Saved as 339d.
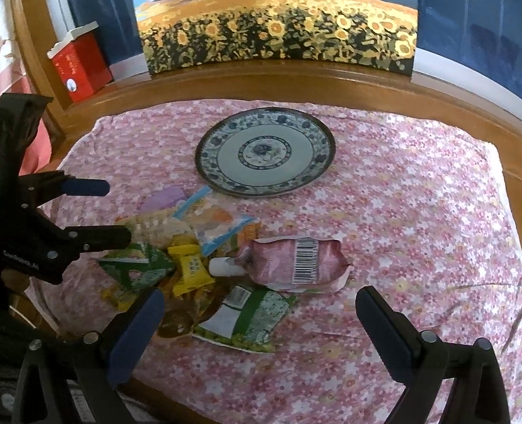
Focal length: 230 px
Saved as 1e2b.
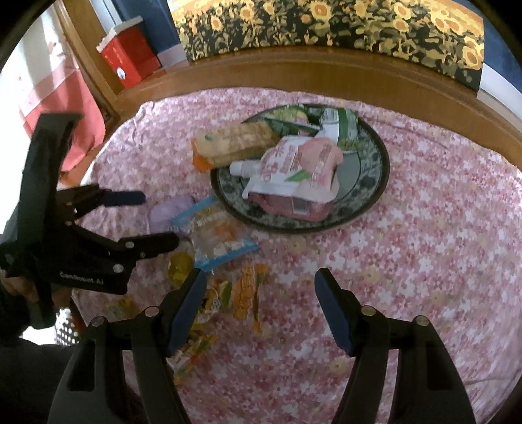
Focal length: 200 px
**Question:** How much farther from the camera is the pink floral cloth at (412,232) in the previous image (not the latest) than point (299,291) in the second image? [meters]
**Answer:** 0.059 m.

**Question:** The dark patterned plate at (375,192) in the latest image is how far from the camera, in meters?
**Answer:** About 0.144 m.

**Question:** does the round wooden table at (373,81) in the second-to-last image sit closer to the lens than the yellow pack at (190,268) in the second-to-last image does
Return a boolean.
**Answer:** False

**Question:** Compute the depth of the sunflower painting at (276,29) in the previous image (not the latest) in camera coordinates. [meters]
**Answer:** About 0.278 m.

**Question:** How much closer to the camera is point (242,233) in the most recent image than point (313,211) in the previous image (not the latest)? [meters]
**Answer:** 0.063 m.

